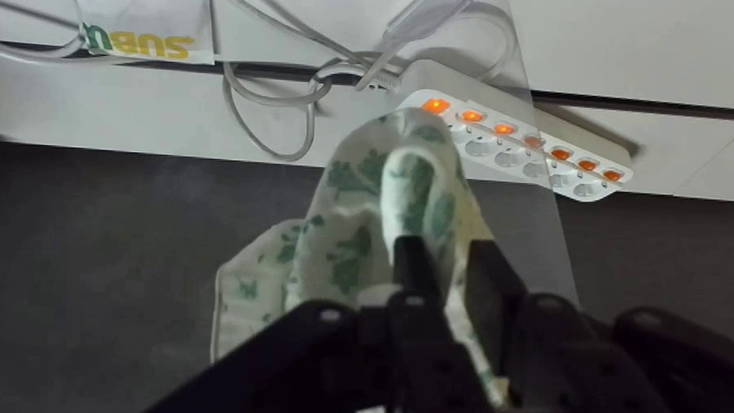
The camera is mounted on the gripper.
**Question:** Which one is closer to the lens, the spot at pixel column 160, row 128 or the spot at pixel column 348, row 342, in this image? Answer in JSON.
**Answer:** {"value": "spot at pixel column 348, row 342"}

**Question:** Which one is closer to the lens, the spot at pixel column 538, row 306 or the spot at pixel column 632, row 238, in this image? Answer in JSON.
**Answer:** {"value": "spot at pixel column 538, row 306"}

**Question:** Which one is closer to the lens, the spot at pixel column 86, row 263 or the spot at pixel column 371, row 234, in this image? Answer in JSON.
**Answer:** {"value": "spot at pixel column 371, row 234"}

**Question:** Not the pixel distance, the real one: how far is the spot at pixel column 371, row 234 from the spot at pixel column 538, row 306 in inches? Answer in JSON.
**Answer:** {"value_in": 2.8}

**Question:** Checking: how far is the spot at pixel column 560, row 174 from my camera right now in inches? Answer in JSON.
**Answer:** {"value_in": 27.8}

